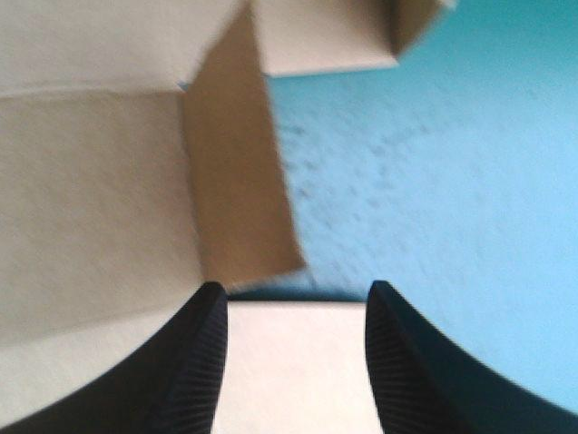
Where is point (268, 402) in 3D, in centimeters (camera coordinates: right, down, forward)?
(-1.1, 9.5, 23.6)

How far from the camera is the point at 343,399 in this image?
25.1 cm

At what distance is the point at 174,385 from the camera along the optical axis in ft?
0.247

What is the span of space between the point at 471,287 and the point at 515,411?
225 millimetres

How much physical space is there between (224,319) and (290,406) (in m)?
0.147

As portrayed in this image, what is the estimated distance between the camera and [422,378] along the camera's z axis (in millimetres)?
77

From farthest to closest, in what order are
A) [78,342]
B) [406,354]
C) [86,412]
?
[78,342] → [406,354] → [86,412]

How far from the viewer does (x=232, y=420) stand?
23.0 centimetres

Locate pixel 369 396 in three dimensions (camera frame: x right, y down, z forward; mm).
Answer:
(46, 101, 261)

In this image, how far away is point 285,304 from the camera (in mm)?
238

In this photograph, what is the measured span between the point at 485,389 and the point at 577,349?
30.3 cm

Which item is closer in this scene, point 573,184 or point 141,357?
point 141,357

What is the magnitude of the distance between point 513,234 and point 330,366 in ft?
0.467

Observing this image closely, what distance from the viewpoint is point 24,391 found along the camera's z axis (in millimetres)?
197

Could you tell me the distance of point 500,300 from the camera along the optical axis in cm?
28.2

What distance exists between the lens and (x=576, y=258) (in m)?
0.306

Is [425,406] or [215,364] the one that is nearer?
[425,406]

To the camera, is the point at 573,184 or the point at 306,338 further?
the point at 573,184

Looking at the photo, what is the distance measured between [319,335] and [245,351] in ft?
0.136

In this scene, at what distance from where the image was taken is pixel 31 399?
198 millimetres

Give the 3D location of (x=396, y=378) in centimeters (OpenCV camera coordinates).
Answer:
(2.2, 3.3, 9.4)

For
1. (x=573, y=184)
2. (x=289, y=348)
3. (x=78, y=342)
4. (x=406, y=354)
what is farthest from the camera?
(x=573, y=184)
